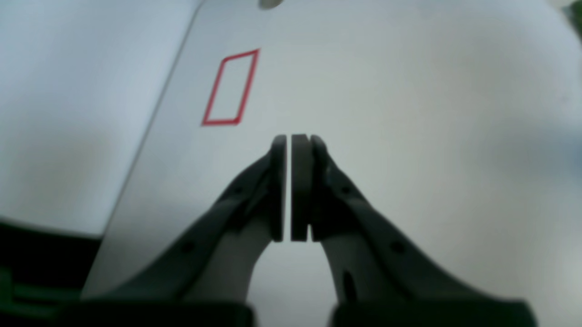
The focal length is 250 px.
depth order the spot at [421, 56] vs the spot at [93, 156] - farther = spot at [93, 156]
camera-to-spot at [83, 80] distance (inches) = 17.1
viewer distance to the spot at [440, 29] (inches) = 11.9
